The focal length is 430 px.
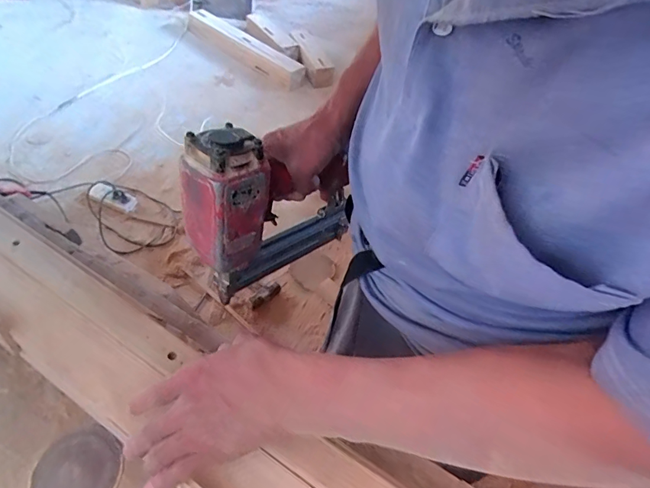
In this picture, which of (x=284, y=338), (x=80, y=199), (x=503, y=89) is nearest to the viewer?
(x=503, y=89)

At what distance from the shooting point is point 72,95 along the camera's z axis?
1.912 metres

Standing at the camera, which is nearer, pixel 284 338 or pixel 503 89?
pixel 503 89

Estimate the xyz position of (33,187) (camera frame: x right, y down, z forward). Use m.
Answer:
(-1.084, -0.209, 1.516)

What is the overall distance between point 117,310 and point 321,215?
304 mm

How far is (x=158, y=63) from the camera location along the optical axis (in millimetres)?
2263

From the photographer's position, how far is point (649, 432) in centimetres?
21.2

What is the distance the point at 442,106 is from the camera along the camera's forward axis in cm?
23.9

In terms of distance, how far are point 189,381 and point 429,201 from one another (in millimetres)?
249

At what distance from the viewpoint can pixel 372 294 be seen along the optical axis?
0.443m

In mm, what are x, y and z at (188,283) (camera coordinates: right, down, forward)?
(-476, 137, 1451)

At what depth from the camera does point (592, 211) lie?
179 mm

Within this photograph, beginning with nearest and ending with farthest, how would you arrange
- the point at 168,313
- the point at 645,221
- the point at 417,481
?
the point at 645,221, the point at 417,481, the point at 168,313

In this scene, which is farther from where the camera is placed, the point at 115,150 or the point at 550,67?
the point at 115,150

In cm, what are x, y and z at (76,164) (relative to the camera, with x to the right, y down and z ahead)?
(-103.3, -32.7, 170.3)

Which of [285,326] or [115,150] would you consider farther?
[115,150]

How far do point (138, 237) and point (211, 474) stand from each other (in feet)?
4.517

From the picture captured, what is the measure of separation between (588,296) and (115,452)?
501 mm

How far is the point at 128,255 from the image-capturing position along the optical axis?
1.486 meters

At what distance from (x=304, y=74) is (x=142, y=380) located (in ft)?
7.649

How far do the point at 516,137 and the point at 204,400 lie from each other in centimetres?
29.6

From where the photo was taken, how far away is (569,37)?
16.7 cm

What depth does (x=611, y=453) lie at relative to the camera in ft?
0.728
